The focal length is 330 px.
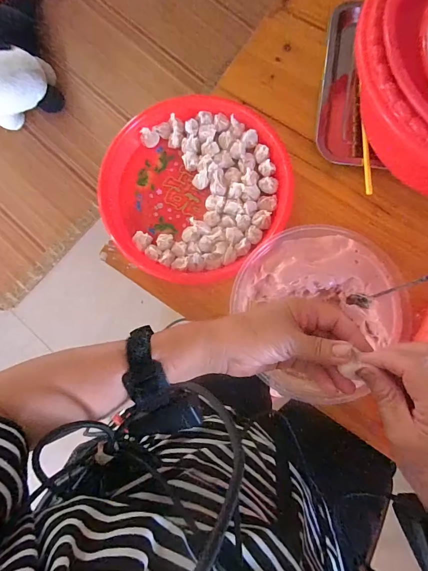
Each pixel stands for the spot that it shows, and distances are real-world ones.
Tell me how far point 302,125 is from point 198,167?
176 mm

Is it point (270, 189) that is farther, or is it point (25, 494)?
point (270, 189)

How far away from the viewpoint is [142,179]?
0.527 m

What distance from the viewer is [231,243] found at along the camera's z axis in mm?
484

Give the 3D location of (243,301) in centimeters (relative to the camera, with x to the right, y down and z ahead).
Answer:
(4.3, 2.4, 48.2)

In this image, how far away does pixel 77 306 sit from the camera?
114.5 centimetres

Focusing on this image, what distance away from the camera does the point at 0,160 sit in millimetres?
1224

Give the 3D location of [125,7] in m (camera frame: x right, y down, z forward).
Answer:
(-0.362, -1.136, 1.358)

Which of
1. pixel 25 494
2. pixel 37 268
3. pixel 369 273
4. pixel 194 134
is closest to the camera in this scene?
pixel 25 494

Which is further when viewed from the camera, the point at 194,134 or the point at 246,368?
the point at 194,134

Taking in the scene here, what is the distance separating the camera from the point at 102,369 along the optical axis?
29.7 centimetres

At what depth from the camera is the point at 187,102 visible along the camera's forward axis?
0.511 m

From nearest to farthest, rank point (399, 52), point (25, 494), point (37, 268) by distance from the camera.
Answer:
point (25, 494) < point (399, 52) < point (37, 268)

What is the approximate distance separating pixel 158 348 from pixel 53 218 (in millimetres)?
1025

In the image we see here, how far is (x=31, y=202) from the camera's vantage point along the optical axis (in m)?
1.171

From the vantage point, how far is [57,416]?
0.284 metres

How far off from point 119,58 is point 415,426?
4.979 feet

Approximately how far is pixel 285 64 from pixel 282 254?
32.3 centimetres

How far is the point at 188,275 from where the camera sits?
1.587ft

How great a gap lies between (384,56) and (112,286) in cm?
98.4

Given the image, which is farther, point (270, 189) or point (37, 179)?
point (37, 179)

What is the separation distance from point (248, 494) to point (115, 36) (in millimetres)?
1597

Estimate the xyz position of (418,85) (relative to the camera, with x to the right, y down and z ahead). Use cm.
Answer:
(21.9, -21.3, 35.5)
